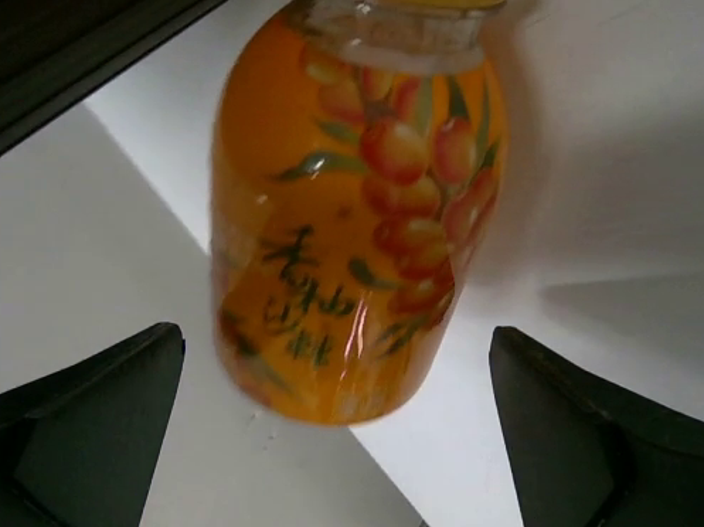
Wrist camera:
- how far away is the orange-filled bottle seen at (357, 213) from the camera in this shot
- Roughly 9.8 centimeters from the viewpoint.
- how far away is the surface at (608, 85) from the camera in this shot
- Roughly 11.2 centimeters from the viewpoint.
- how far away is the surface at (480, 496) from the camera in this shot
- Roughly 29.2 centimeters from the viewpoint.
- how far away is the surface at (116, 489) from the camera in this shot
- Roughly 11.1 centimeters from the viewpoint.
- how far away is the surface at (482, 427) from the camera in this shot
- Roughly 24.0 centimeters from the viewpoint.
